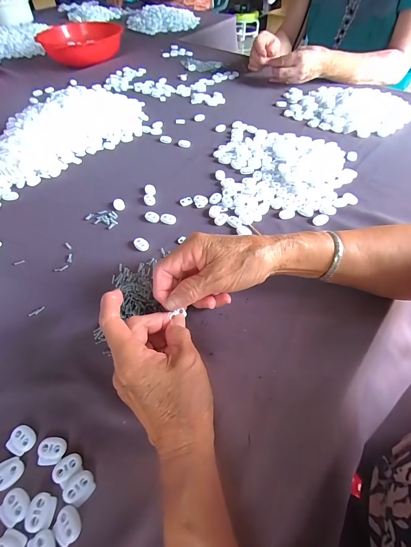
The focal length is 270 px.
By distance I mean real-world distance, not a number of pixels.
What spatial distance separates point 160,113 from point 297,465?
2.121 feet

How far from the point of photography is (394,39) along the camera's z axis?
24.97 inches

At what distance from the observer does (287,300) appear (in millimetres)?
305

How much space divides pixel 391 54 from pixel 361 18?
14.0 cm

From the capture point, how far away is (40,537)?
194 millimetres

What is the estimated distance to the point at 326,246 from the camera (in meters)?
0.270

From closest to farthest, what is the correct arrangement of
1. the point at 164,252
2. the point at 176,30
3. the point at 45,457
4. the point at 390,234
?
the point at 45,457 → the point at 390,234 → the point at 164,252 → the point at 176,30

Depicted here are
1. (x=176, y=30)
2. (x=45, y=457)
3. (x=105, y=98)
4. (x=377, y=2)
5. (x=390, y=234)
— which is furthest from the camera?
(x=176, y=30)

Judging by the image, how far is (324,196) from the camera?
1.337ft

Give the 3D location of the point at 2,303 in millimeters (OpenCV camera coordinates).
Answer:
(-234, 35, 312)

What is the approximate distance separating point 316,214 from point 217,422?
0.306 metres

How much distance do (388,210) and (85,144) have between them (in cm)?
52.5

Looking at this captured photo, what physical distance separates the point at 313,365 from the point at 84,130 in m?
0.553

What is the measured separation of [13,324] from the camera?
29.5 centimetres

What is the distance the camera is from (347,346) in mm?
286

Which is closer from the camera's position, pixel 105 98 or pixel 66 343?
pixel 66 343

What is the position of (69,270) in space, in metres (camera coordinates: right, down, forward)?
(-0.170, -0.003, 0.338)

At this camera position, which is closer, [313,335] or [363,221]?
[313,335]

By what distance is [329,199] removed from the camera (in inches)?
15.97

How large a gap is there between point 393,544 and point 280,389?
15.6cm

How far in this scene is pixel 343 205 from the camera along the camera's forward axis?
40.2 cm

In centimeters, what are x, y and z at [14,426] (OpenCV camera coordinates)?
(-16.7, 13.4, 23.7)
